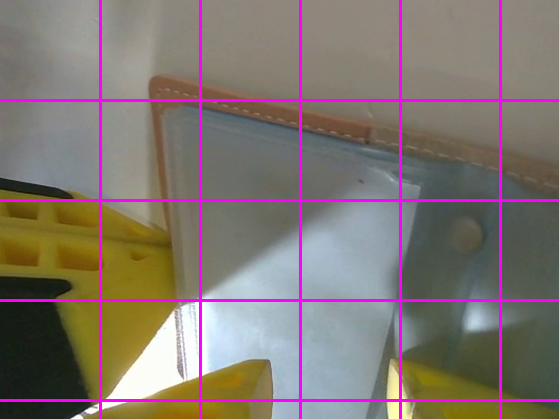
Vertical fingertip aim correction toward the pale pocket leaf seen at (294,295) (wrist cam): Up.
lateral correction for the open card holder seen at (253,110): Left 0.7 inches.
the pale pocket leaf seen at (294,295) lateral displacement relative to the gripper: Left 0.3 inches.
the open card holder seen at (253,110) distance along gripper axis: 1.0 inches.
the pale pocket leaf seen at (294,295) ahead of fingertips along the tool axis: 0.6 inches.
